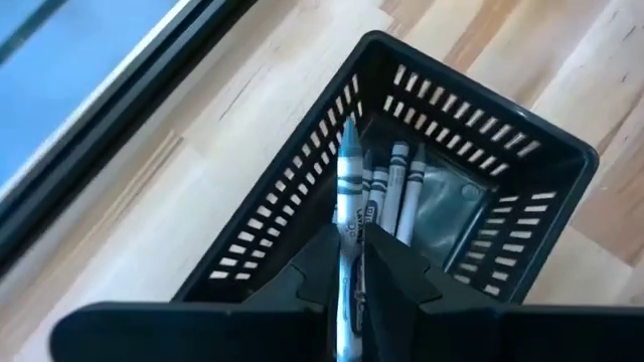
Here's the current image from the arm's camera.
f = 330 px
Tell me how far the end effector's fingertips are from the black bin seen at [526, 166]. (in metres)
Answer: 0.102
